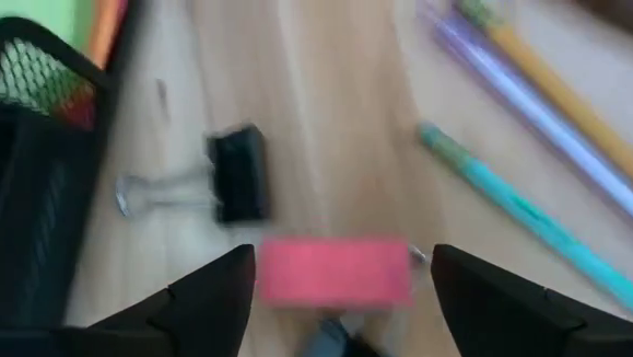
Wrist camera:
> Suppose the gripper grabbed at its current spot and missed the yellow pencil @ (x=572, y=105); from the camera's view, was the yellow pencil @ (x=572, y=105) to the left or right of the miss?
Right
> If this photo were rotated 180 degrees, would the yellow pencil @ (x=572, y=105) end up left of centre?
Yes
